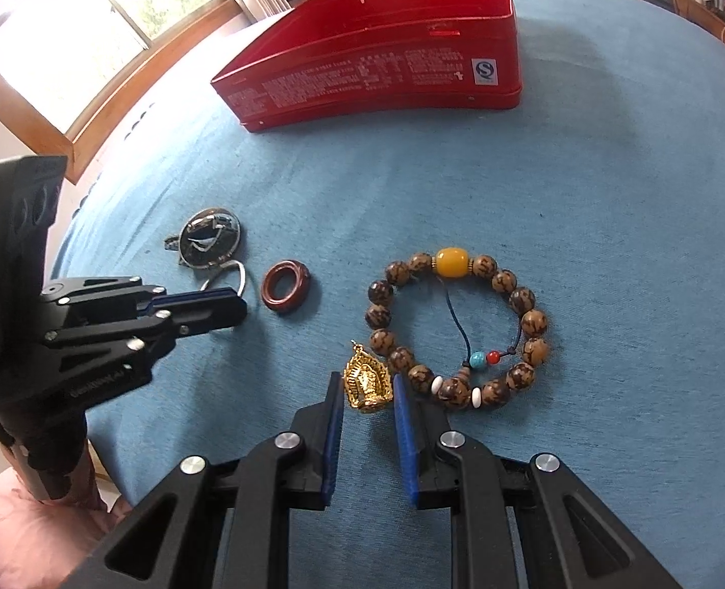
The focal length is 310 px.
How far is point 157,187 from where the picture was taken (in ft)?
0.984

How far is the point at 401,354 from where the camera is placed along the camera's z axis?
4.96 inches

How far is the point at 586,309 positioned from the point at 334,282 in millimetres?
122

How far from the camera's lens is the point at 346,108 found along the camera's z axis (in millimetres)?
209

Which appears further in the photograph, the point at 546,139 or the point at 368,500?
the point at 546,139

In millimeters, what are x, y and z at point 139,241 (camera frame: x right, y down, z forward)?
(-237, -57, 267)

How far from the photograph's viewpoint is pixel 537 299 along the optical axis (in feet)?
0.396

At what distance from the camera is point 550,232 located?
0.421 feet

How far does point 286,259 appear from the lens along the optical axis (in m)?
0.177

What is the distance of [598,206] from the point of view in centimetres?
12.3

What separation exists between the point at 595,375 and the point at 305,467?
0.115 metres

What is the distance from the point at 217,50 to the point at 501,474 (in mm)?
986

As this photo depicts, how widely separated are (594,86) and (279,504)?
0.300m

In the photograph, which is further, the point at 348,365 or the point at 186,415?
the point at 186,415

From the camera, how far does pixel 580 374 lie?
103mm

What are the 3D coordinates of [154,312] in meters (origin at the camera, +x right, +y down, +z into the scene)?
(-0.103, 0.008, 0.131)

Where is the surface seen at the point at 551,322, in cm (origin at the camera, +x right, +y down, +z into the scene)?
(8.0, 1.2, 11.5)

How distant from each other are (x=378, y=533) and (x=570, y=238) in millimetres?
160

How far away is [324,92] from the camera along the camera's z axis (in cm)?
19.8

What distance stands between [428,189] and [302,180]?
8.8cm
